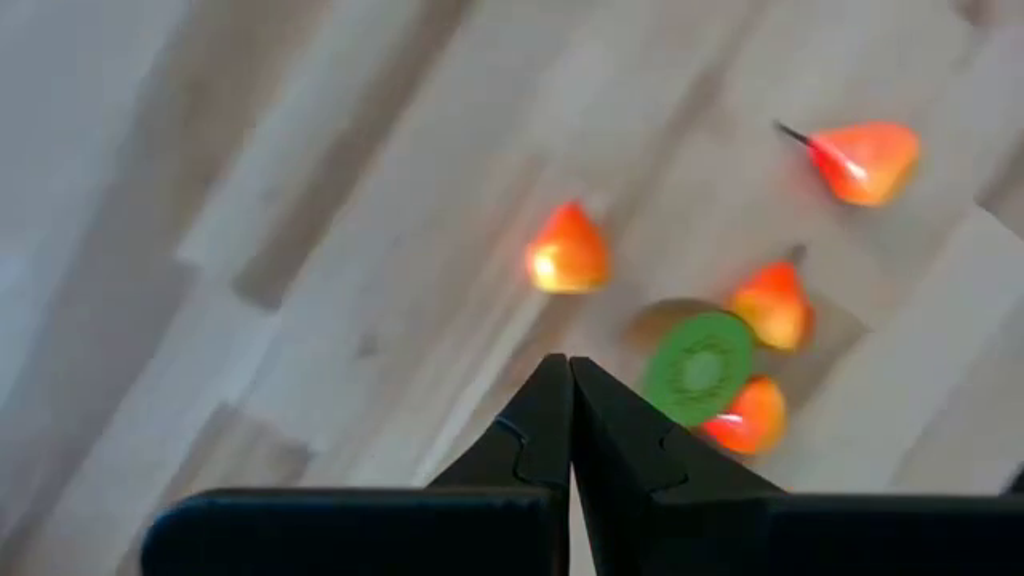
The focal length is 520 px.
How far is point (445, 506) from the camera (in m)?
0.034
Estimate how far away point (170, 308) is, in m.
0.200
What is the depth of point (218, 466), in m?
0.207
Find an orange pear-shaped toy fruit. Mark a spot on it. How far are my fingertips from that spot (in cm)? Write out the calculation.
Where the fingertips would meet: pixel (563, 382), depth ~ 11.0 cm
Orange pear-shaped toy fruit: pixel (567, 253), depth ~ 18.6 cm
Ahead = object depth - fingertip depth = 18.6 - 11.0 = 7.6 cm
Right of the fingertips ~ 0.9 cm
Down from the fingertips ~ -3.3 cm
Distance = sqrt(ahead**2 + right**2 + down**2) = sqrt(7.6**2 + 0.9**2 + (-3.3)**2) = 8.3 cm
